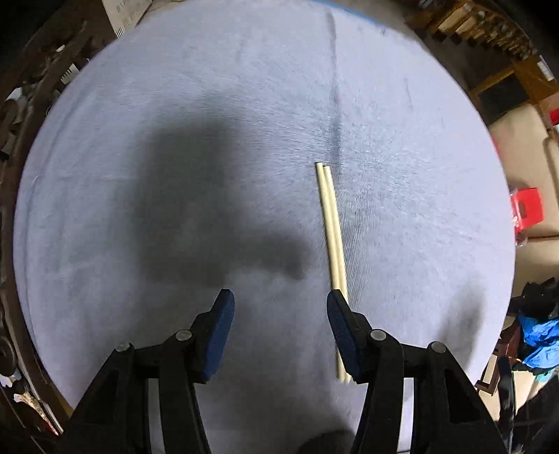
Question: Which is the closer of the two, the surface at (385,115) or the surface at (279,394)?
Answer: the surface at (279,394)

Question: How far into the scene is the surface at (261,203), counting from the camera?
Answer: around 18 cm

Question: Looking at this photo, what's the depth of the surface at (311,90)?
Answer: around 20 cm

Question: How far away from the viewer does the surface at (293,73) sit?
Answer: around 19 cm

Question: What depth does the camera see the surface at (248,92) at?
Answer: around 18 cm

